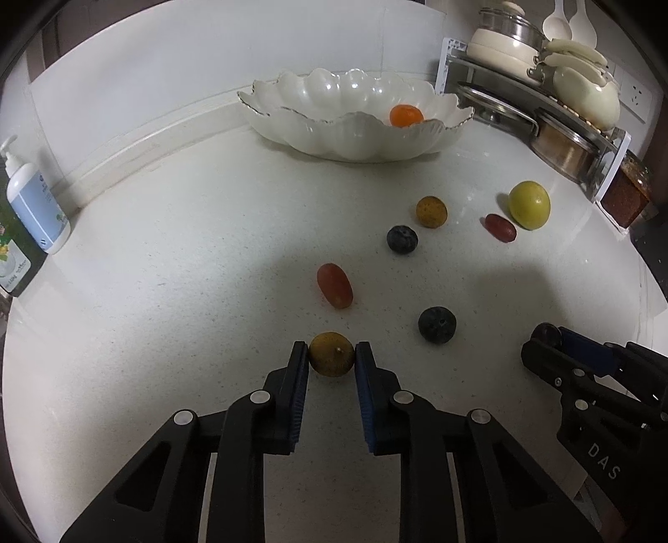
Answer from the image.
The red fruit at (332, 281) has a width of 1.7 cm.
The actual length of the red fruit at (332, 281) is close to 2.9 cm.
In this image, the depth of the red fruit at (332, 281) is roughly 15.0 cm.
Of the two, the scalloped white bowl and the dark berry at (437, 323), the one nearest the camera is the dark berry.
